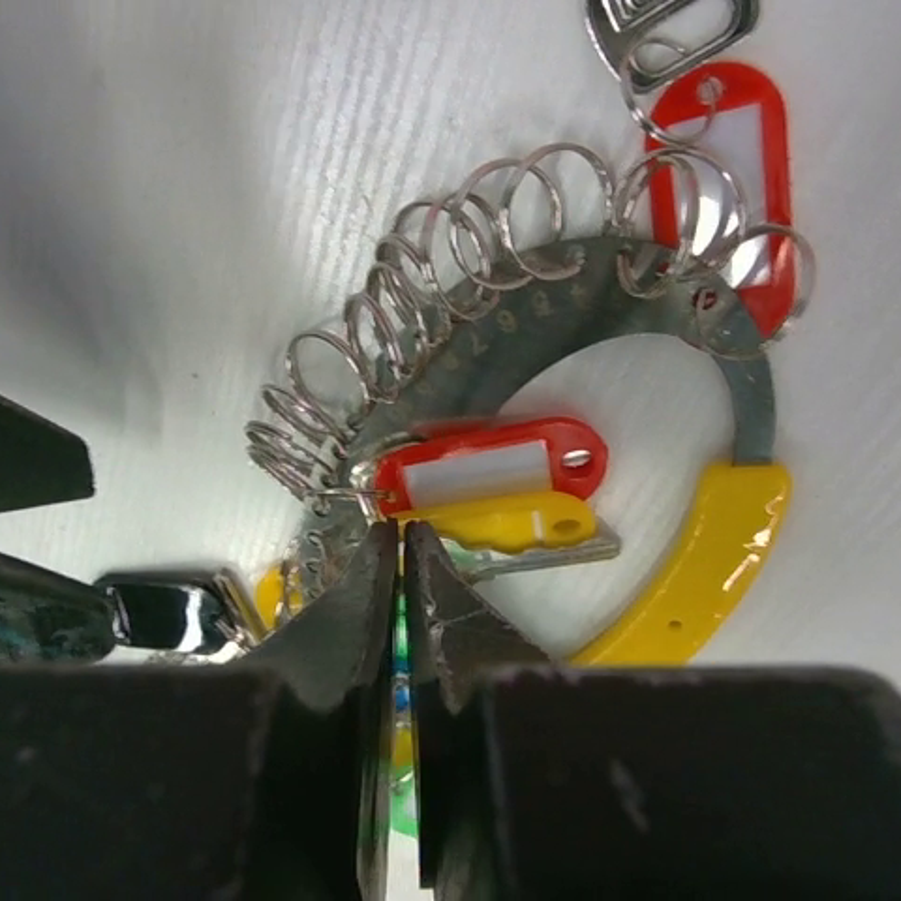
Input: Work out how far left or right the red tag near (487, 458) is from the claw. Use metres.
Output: 0.017 m to the right
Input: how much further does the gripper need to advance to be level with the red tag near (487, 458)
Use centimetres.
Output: 1.2 cm
